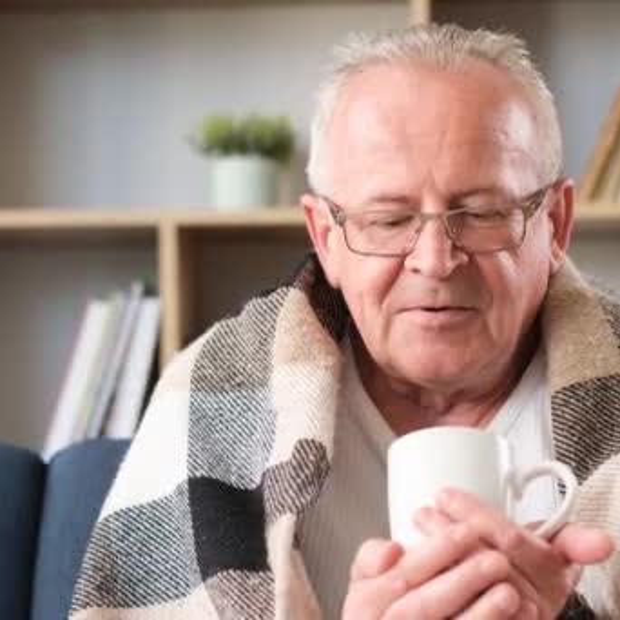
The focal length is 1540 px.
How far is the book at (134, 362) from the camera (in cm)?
262.9
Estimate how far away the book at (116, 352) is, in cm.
265.4
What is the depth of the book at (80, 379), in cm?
266.2
